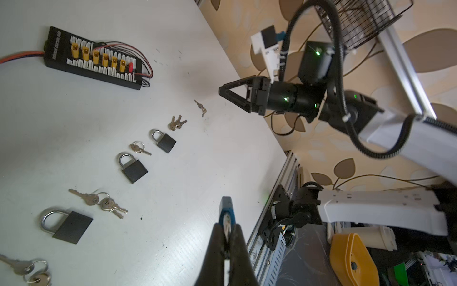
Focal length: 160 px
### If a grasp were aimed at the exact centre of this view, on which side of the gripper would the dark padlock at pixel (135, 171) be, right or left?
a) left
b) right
a

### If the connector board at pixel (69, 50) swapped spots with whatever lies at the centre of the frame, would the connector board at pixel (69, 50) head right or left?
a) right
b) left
a

